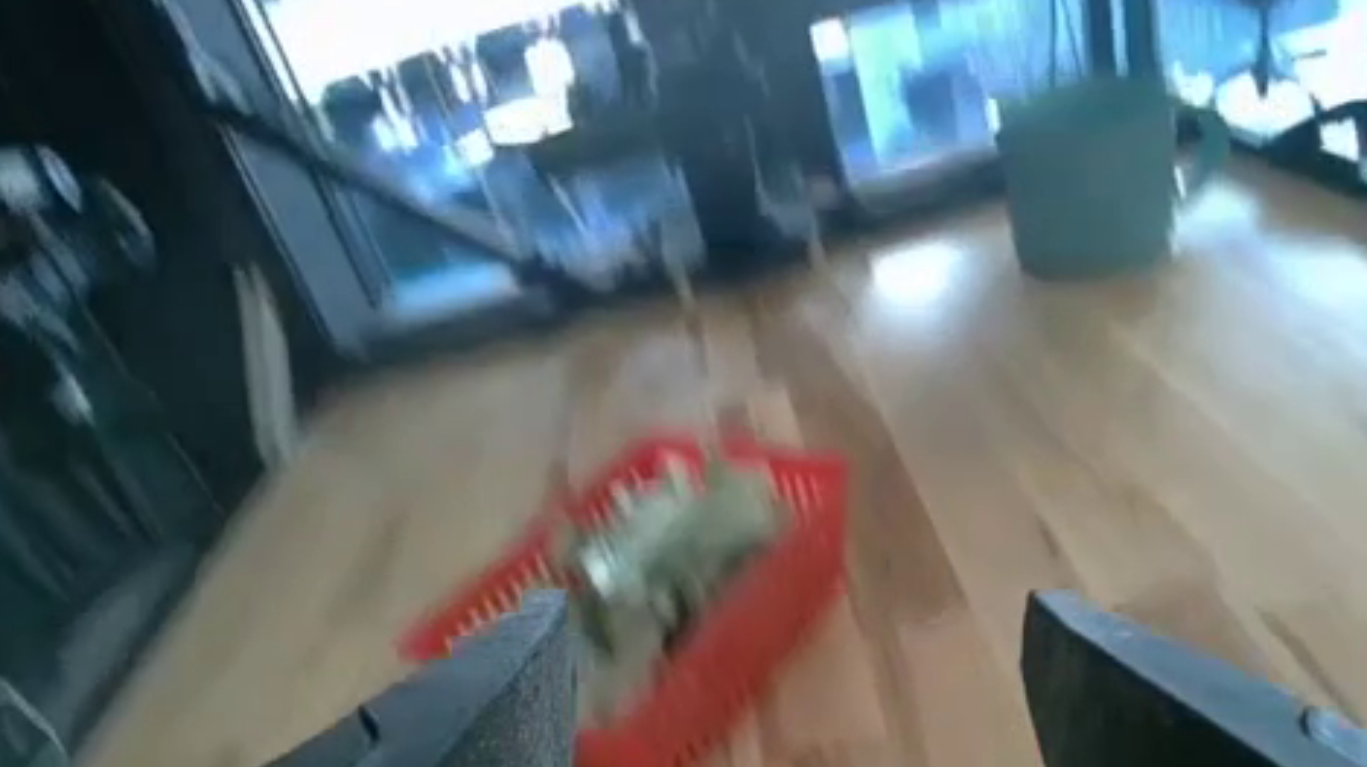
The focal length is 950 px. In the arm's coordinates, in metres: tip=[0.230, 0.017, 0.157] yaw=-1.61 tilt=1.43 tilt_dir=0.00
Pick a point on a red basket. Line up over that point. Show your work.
Red basket: at (639, 753)
Where the gripper would land: below the picture
Gap right in the picture ~ -0.076 m
Gap up in the picture ~ 0.126 m
Picture right, in the arm's axes = (cos(yaw), sin(yaw)) = (cos(-1.61), sin(-1.61)) = (-0.039, -0.999)
Picture up, in the arm's axes = (-sin(yaw), cos(yaw)) = (0.999, -0.039)
Move = gap right * picture right + gap up * picture up = -0.076 * (-0.039, -0.999) + 0.126 * (0.999, -0.039) = (0.129, 0.071) m
Target = tip + move = (0.230, 0.017) + (0.129, 0.071) = (0.359, 0.088) m
Distance to move = sqrt(0.129**2 + 0.071**2) = 0.147 m
Lined up already (within 0.02 m)? 0.147 >= 0.02, so no
